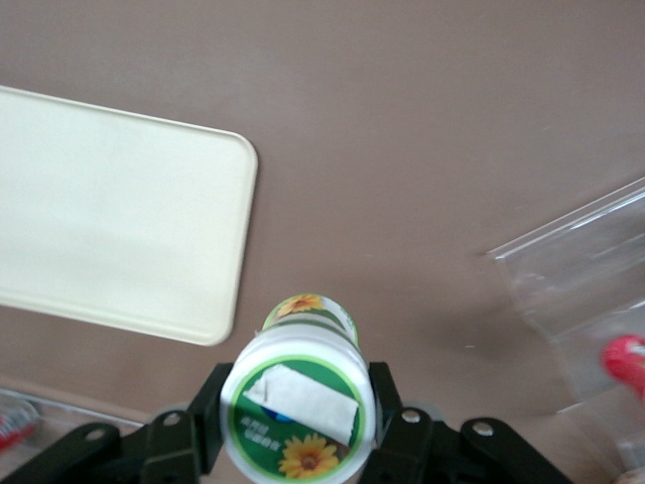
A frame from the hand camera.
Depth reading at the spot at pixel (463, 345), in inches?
19.5 inches

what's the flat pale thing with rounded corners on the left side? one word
tray

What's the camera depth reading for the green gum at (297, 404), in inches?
5.1 inches

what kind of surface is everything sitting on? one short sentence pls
it's a plain, smooth brownish surface, like a tabletop.

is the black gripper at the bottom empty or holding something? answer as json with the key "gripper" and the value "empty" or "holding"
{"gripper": "holding"}

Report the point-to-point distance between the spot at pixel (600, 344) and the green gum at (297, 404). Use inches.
20.1 inches

